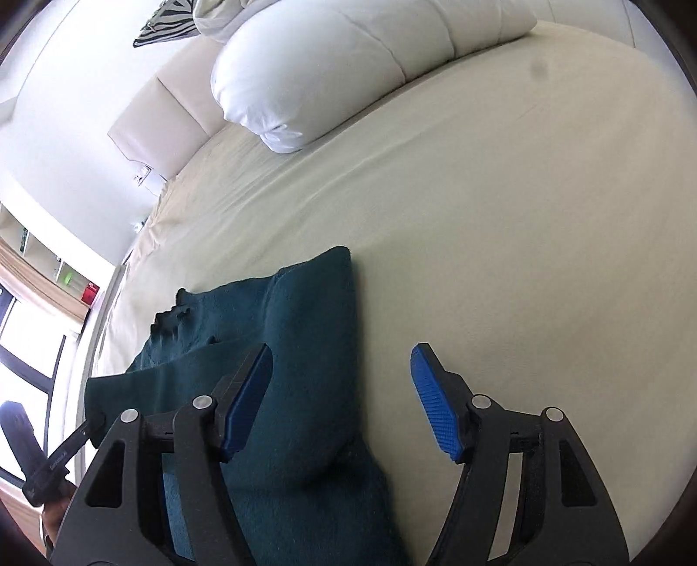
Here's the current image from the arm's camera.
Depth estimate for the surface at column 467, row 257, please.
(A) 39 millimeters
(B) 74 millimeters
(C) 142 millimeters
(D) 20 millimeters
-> C
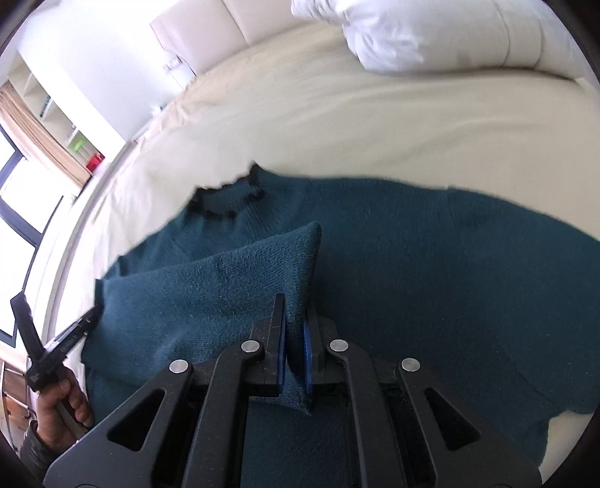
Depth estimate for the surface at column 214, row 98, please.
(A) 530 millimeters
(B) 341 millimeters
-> A
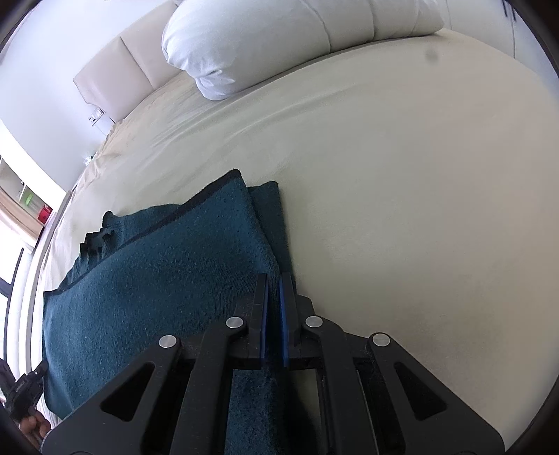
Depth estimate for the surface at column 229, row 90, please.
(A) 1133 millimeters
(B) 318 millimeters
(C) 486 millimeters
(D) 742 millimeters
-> B
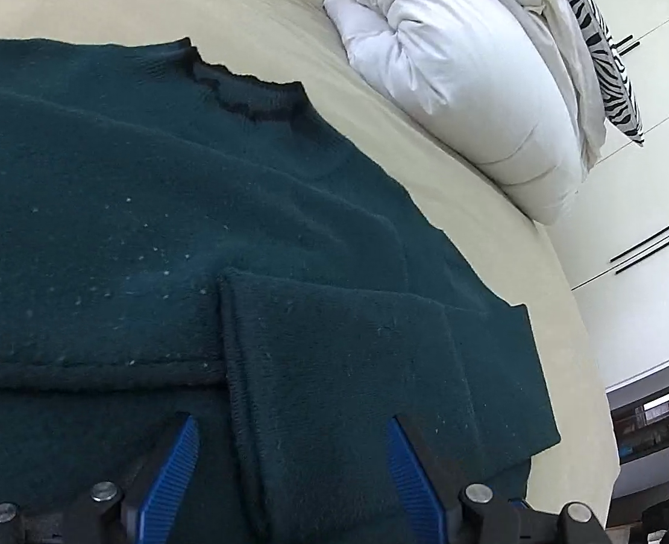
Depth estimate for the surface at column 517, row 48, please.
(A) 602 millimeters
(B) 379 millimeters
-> B
